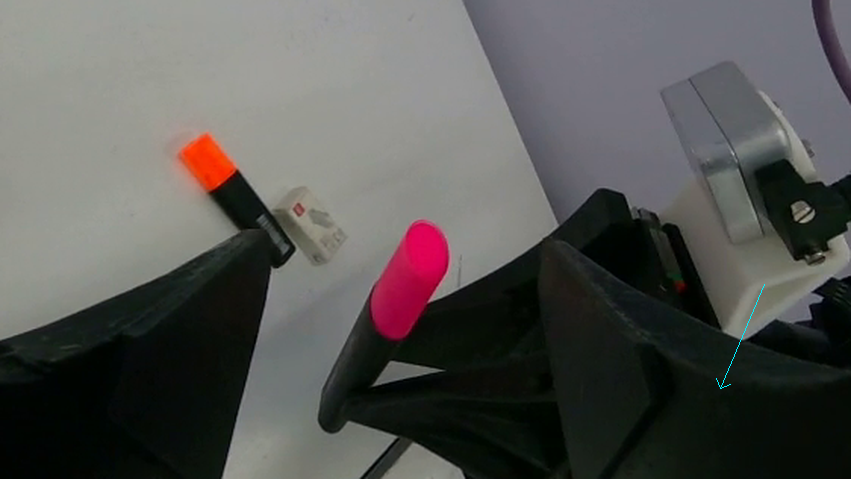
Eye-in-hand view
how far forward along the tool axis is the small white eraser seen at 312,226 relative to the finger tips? 175 mm
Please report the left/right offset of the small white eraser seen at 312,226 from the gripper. 79 mm left
